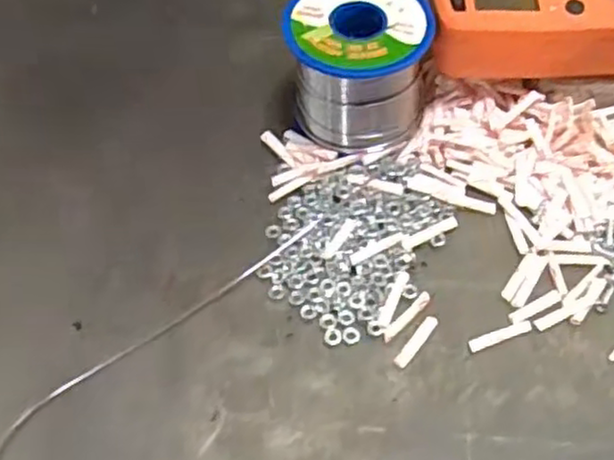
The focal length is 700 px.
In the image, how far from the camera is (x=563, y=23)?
0.296 m

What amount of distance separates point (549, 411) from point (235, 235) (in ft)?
0.501

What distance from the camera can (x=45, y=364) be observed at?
11.33 inches

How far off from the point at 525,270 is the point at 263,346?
11.6 centimetres

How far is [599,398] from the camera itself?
268 millimetres

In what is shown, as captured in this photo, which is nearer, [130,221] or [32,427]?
[32,427]

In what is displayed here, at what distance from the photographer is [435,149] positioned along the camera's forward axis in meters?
0.330

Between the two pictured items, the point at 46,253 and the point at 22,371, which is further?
the point at 46,253

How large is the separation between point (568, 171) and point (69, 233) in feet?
0.745

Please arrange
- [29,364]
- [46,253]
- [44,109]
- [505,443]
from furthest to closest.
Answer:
[44,109] → [46,253] → [29,364] → [505,443]

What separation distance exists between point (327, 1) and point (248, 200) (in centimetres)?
9.7

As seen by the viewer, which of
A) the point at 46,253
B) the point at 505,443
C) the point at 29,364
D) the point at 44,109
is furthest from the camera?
the point at 44,109

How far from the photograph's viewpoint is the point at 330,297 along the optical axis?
29.6 centimetres

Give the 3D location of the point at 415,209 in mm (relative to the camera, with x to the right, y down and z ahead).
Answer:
(49, -9, 316)

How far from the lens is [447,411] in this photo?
270 mm

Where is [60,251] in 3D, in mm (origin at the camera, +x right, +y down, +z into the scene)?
(-107, 9, 320)

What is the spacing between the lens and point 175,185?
0.337 metres

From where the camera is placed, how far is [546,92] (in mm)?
330

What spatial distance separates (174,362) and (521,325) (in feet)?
0.464

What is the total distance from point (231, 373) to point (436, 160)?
13.5 cm

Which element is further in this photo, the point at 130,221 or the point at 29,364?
the point at 130,221

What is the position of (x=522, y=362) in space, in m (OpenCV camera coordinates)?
(0.087, 0.053, 0.277)

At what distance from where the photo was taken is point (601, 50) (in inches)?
11.87
